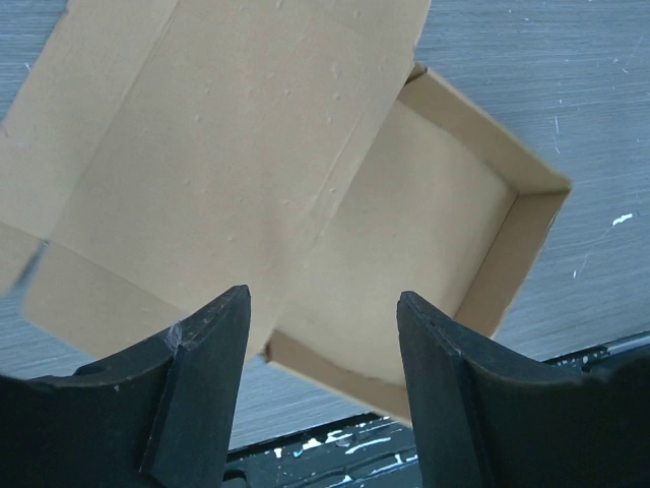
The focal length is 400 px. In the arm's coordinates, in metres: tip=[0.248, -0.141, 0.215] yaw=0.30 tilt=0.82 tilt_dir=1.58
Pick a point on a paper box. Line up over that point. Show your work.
Paper box: pixel (448, 210)
Where the gripper would land: (251, 240)
Error right in the image: about 0.194 m
Error up in the image: about 0.027 m
Image right, in the arm's axes = (cos(yaw), sin(yaw)) = (cos(0.30), sin(0.30)) = (0.955, 0.296)
Image up, in the arm's axes = (-sin(yaw), cos(yaw)) = (-0.296, 0.955)
Move = error right * image right + error up * image up = 0.194 * (0.955, 0.296) + 0.027 * (-0.296, 0.955) = (0.177, 0.083) m
New position = tip + move = (0.248, -0.141) + (0.177, 0.083) = (0.425, -0.058) m
Distance to move = sqrt(0.177^2 + 0.083^2) = 0.195 m
Lined up already (within 0.02 m)? 0.195 >= 0.02, so no
